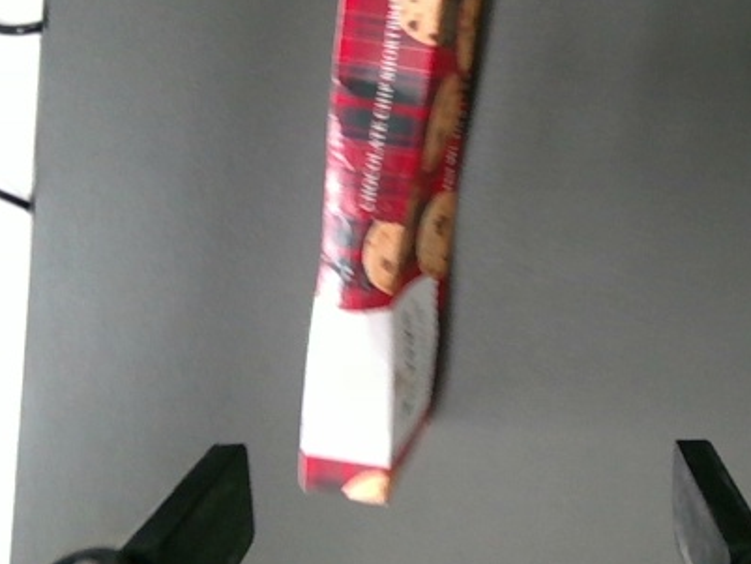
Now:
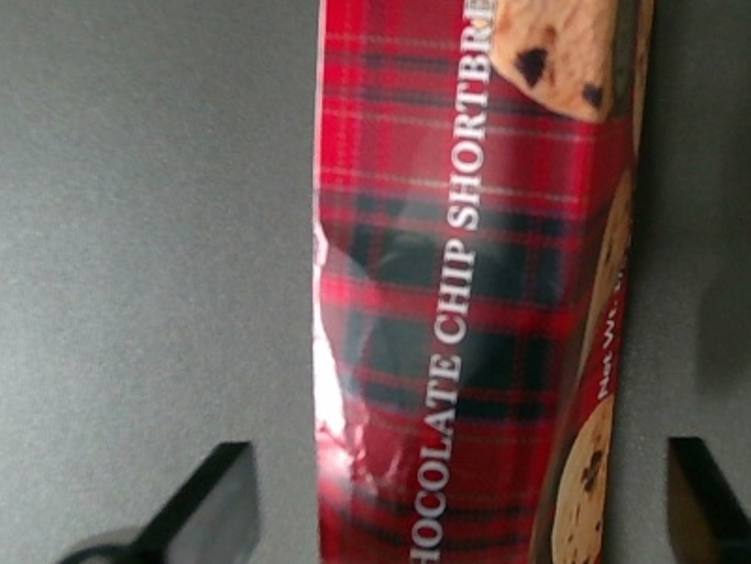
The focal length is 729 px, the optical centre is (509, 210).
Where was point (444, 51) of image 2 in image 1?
[383, 18]
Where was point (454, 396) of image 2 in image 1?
[383, 137]
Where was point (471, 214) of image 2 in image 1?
[392, 75]
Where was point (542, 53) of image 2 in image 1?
[416, 22]
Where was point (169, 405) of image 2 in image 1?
[216, 203]
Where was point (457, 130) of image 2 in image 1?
[386, 45]
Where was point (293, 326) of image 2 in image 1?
[291, 158]
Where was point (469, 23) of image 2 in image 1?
[392, 10]
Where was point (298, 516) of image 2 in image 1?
[287, 263]
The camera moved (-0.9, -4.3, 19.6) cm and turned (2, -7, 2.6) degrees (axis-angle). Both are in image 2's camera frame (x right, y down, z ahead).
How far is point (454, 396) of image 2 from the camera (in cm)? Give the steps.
Same point in image 1: (383, 137)
Lens distortion: small
Corrected for the turn = (383, 137) rotated by (-2, 7, -2.6) degrees = (471, 167)
Parallax in y = 167 - 396 = -229 px
Pixels from centre = 167 - 210 = -43 px
Depth = (focal length * move down - pixels from centre * move ahead) / parallax = (729 * (-4.3) - (-43) * 19.6) / (-229) = (-3134.7 - (-842.8)) / (-229) = -2291.9 / (-229) = 10.0 cm
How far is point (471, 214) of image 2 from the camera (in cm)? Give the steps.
Same point in image 1: (392, 75)
Lens distortion: small
Corrected for the turn = (392, 75) rotated by (-2, 7, -2.6) degrees = (477, 106)
Parallax in y = 106 - 214 = -108 px
Pixels from centre = 106 - 210 = -104 px
Depth = (focal length * move down - pixels from centre * move ahead) / parallax = (729 * (-4.3) - (-104) * 19.6) / (-108) = (-3134.7 - (-2038.4)) / (-108) = -1096.3 / (-108) = 10.2 cm
